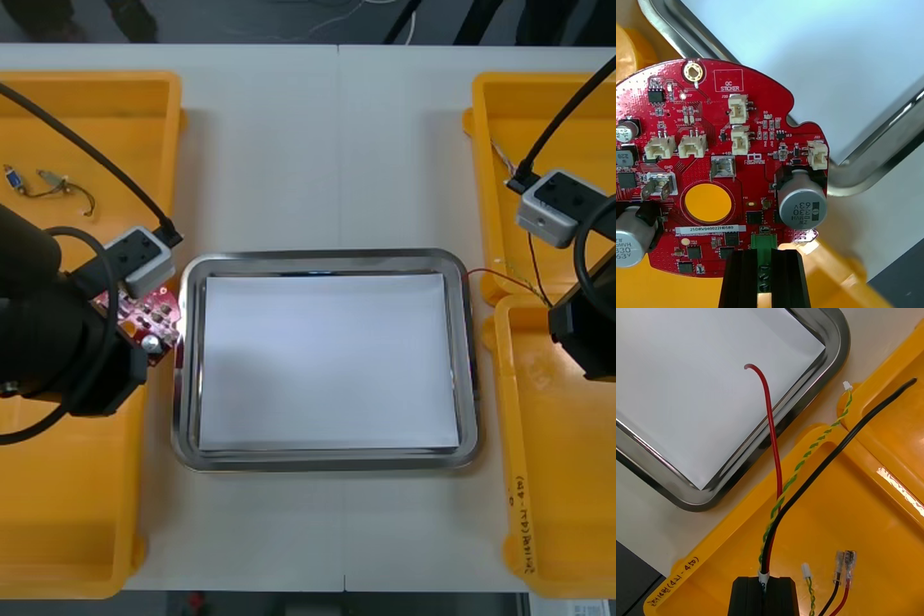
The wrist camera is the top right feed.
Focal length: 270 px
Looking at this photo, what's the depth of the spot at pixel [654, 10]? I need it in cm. That's 18.0 centimetres.
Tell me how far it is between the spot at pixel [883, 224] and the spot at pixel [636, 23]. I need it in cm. Straight line: 30.4 centimetres.
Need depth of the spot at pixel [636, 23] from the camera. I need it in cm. Maybe 20.8 centimetres.
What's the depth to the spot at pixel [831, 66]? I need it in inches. 9.1 inches or so.
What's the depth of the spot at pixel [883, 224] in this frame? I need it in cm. I'd say 29.4 centimetres.
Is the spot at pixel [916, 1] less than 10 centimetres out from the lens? No
